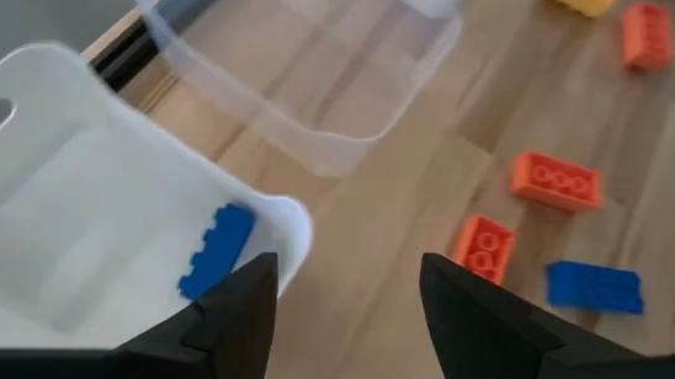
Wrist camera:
Relative to the camera, the surface at (x=10, y=70) sits at a depth of 21.2 cm.
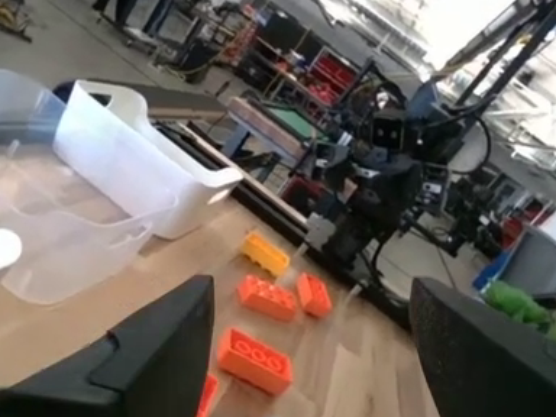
Relative to the camera, the surface at (x=0, y=151) sits at a depth of 44.7 cm.
